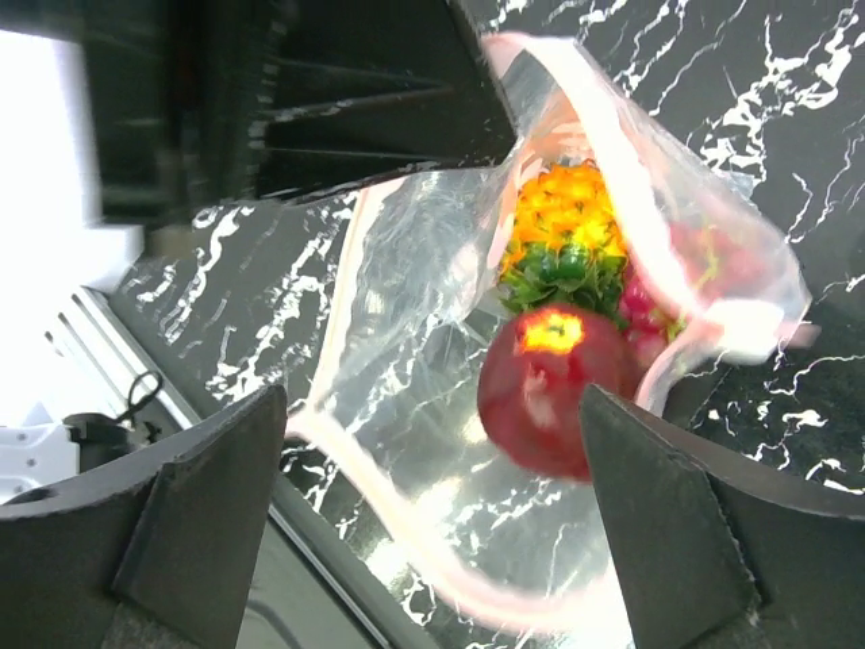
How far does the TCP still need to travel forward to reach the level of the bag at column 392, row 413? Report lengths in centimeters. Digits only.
15.7
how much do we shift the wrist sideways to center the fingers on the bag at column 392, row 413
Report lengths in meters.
0.036 to the left
